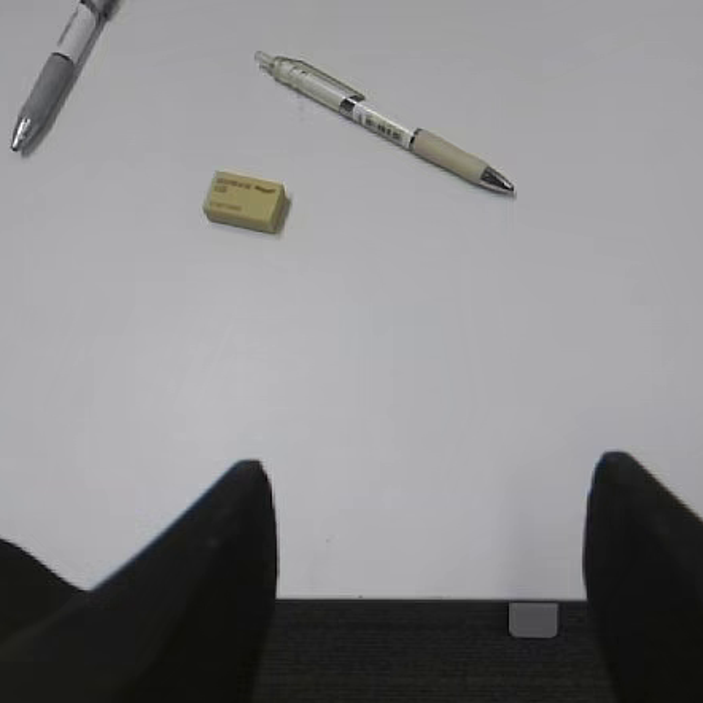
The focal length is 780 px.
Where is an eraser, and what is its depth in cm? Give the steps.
Pixel: (244, 202)
Endpoints: (207, 194), (284, 210)
Size in the image = sqrt((284 - 207)^2 + (210 - 194)^2) = 79 px
Actual size: about 3.5 cm
Depth = focal length * actual size / size in the image = 780 * 3.5 / 79 = 34.6 cm
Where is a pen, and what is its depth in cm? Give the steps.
Pixel: (318, 86)
Endpoints: (256, 52), (512, 190)
Size in the image = sqrt((512 - 256)^2 + (190 - 52)^2) = 291 px
Actual size: about 14.8 cm
Depth = focal length * actual size / size in the image = 780 * 14.8 / 291 = 39.7 cm
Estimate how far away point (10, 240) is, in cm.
35.4
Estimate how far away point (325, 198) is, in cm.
36.9
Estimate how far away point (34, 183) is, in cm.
36.6
